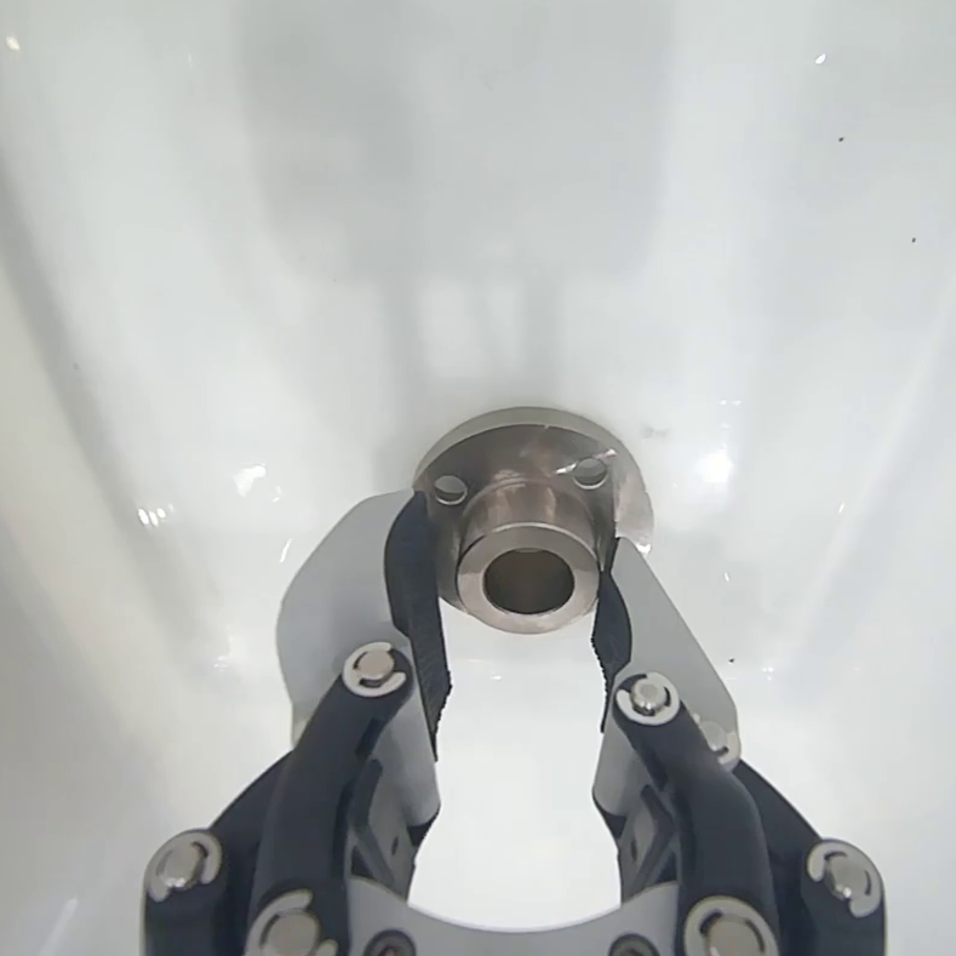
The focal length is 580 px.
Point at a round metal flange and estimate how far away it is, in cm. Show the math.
Position in the image: (528, 493)
Endpoints: (512, 409), (562, 625)
Size in the image = sqrt((562 - 512)^2 + (625 - 409)^2) = 222 px
Physical size ≈ 4.9 cm
Depth = focal length * physical size / size in the image = 580 * 4.9 / 222 = 12.8 cm
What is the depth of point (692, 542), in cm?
14.2
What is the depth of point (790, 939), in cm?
6.8
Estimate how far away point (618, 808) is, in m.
0.090
